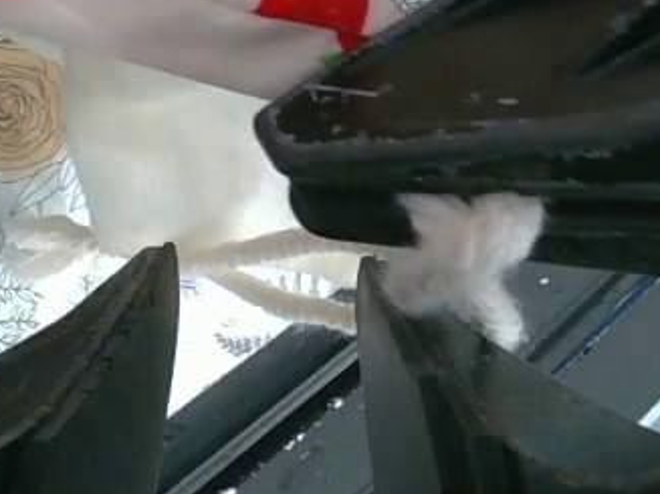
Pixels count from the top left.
The scene depth at pixel (483, 150) is 8.9 centimetres.
The straight-line distance between pixel (483, 188) and pixel (616, 150) is 1.5 centimetres.
The vector from pixel (541, 89) to pixel (586, 216) has a length of 1.4 centimetres.
Pixel (560, 35) sits 9.8 centimetres from the camera.
The range from the camera to pixel (477, 154) is 8.9 centimetres.
The camera is separated from pixel (616, 150) by 8.4 centimetres.
The photo places pixel (586, 216) at a depth of 9.1 centimetres.
